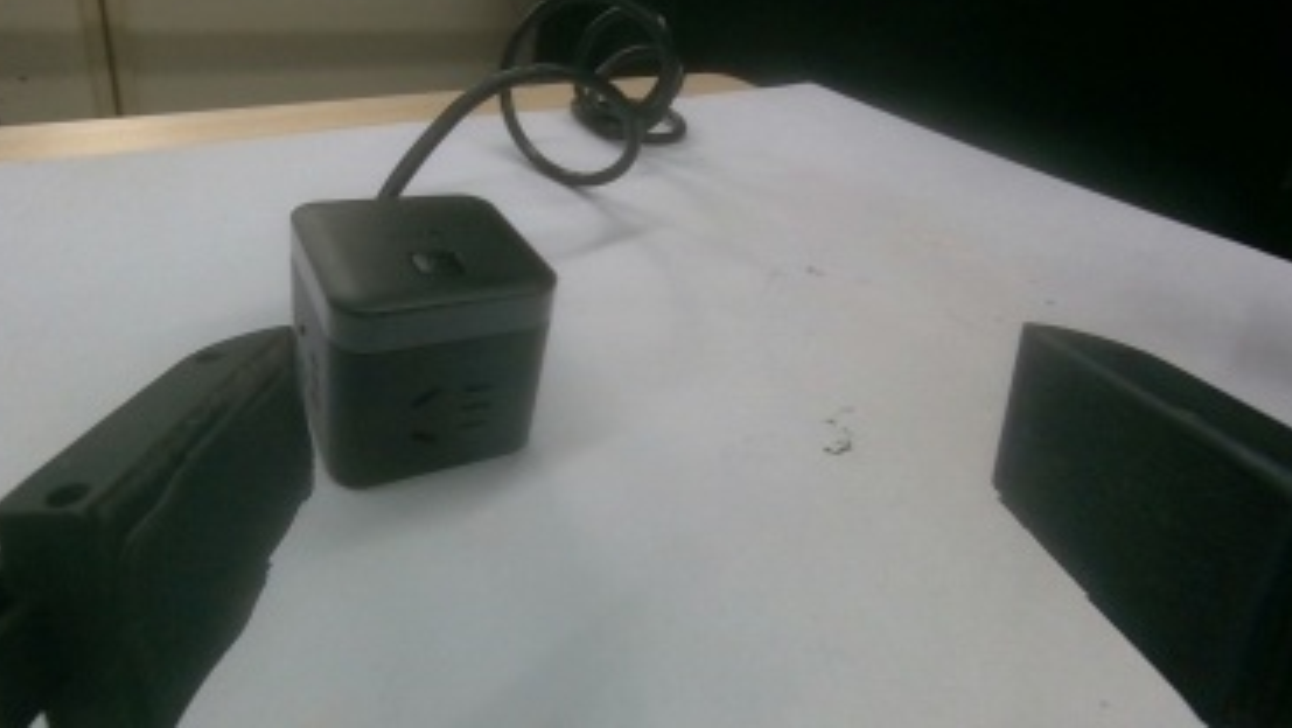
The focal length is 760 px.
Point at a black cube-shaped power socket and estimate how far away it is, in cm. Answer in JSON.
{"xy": [425, 285], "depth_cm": 18.4}
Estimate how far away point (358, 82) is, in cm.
157.2
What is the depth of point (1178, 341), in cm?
36.2
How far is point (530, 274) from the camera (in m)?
0.196
